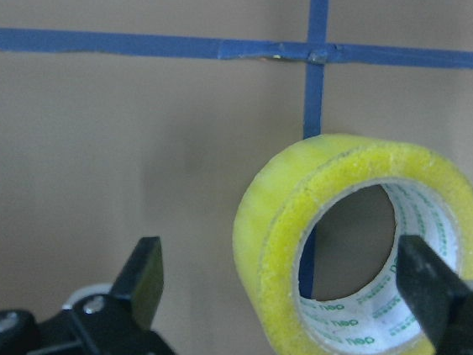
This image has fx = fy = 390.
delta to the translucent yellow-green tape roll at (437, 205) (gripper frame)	Right by 7.3 cm, then up by 1.0 cm, then forward by 2.4 cm
